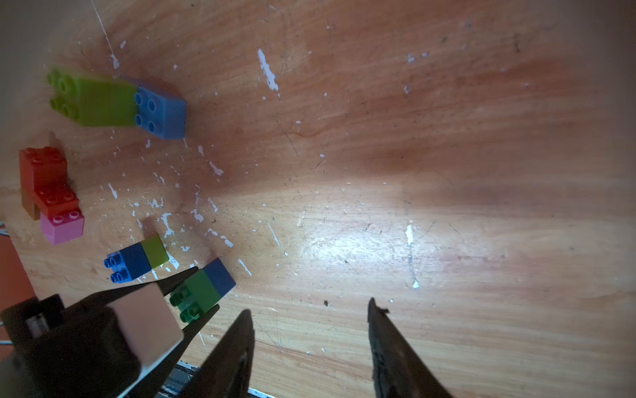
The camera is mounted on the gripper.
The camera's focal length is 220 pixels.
Prompt: gripper pushed 7 centimetres where it points... still short of the blue brick located at [129, 264]? True or false?
Response: True

Prompt: Moving forward 34 centimetres along where it's aimed, does the hand stay short of the green brick located at [153, 246]? True or false?
Response: False

Prompt: Sideways, where's the blue brick located at [129, 264] compared to the fingertips?
Response: Left 20.2 centimetres

Prompt: How far is the green brick located at [153, 246] displaced sideways from the gripper fingers?
Response: Left 19.4 centimetres

